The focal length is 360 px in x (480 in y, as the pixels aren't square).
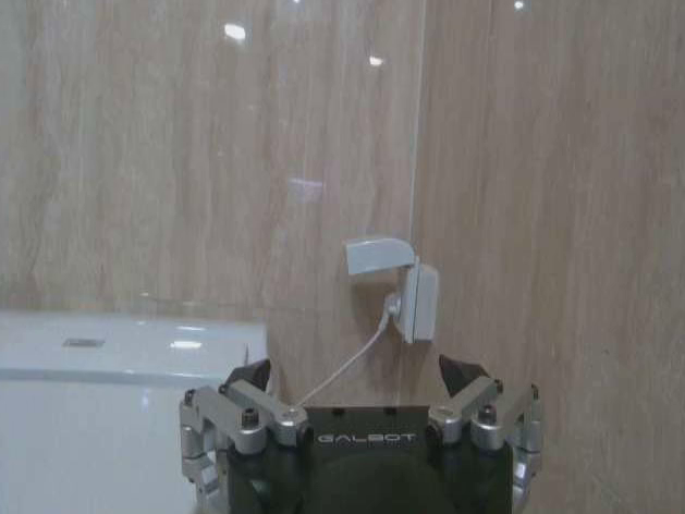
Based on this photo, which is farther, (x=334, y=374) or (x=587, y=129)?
(x=334, y=374)

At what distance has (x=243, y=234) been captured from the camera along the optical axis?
67.8cm

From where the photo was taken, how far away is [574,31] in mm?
332

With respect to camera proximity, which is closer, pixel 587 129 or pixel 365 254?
pixel 587 129

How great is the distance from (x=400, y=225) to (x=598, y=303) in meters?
0.451

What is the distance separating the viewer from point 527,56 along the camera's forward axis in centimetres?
39.9

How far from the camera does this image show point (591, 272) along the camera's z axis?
30.1 centimetres

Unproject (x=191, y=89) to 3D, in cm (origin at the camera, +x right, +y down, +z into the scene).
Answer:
(-29.0, -24.0, 67.2)

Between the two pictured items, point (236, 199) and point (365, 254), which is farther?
point (236, 199)

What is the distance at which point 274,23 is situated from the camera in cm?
69.9

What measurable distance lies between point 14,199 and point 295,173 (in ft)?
1.647

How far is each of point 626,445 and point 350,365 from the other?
48.9 cm

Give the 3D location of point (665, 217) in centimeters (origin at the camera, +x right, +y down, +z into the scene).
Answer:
(22.5, -2.1, 24.3)

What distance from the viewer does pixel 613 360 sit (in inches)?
10.90

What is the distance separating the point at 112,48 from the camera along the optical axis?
2.149 ft

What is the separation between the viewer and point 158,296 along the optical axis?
2.146ft

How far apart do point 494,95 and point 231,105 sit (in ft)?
1.555

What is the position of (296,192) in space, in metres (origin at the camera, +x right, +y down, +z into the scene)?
(-0.091, -0.096, 0.695)

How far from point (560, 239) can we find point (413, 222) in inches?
15.78

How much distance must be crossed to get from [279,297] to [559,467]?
19.46 inches

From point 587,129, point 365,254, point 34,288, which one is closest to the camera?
point 587,129

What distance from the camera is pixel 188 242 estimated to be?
0.663 metres

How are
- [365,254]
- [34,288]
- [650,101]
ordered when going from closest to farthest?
[650,101] < [365,254] < [34,288]
